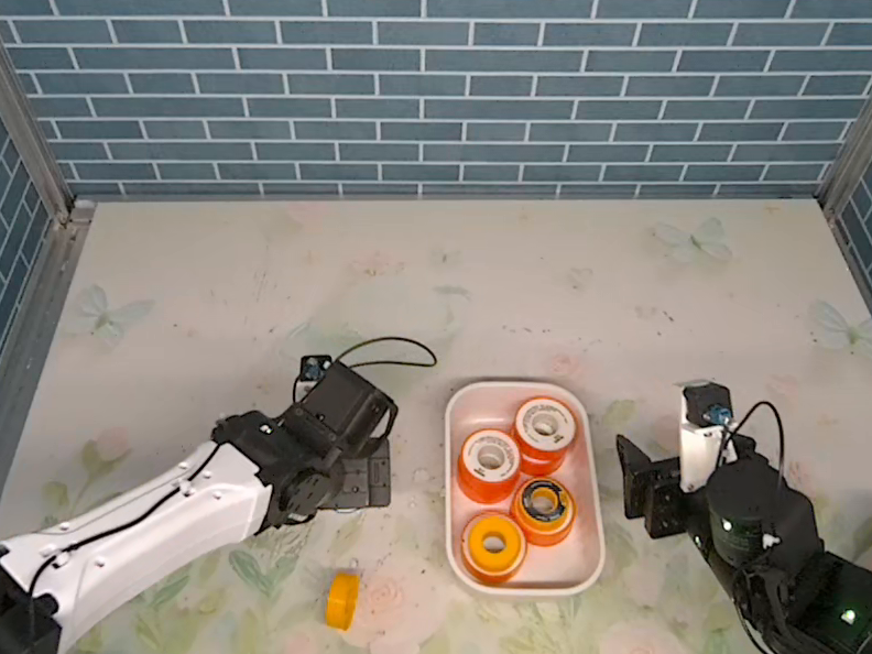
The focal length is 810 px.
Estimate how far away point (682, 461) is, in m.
0.69
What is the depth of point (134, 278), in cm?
114.8
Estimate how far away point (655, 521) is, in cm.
71.2
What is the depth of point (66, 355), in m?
1.07
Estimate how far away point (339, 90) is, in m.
1.12
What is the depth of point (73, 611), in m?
0.45
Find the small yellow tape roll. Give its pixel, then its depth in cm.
(341, 605), 81.0 cm
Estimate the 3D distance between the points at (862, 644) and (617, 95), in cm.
76.5
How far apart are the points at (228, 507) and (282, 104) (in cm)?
70.4
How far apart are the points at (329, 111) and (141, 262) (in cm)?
34.6
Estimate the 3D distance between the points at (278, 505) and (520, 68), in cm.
70.6
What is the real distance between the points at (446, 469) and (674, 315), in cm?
41.9
